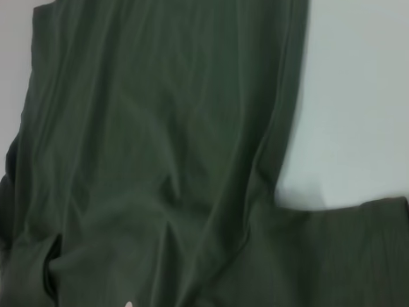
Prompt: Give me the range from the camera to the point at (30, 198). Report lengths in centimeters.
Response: 61.3 centimeters

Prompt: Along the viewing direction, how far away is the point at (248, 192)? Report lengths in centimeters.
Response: 31.0 centimeters

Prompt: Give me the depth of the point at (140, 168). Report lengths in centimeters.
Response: 42.4 centimeters

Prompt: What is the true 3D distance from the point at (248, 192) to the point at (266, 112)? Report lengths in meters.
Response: 0.050 meters

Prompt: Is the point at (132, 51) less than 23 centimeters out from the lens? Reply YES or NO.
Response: NO

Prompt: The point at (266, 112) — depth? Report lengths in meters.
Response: 0.318 meters

